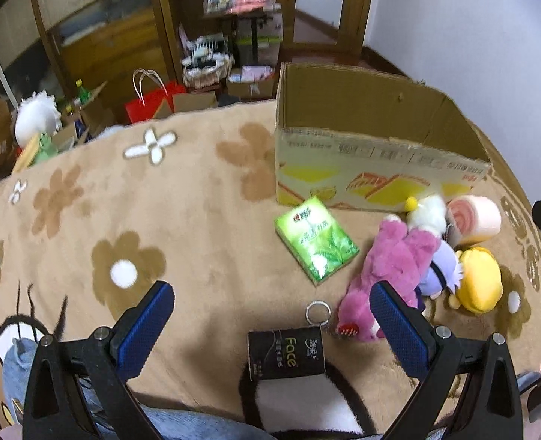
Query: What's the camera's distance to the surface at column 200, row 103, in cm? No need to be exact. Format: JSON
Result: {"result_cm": 71}
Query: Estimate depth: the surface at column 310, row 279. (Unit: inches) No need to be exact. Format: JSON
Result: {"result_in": 9}
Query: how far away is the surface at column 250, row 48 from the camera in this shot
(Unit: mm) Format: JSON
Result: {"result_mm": 1091}
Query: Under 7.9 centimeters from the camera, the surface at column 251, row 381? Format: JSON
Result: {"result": false}
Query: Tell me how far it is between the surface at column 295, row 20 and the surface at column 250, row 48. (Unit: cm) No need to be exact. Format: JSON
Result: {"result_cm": 73}
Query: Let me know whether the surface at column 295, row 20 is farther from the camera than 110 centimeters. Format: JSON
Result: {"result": true}
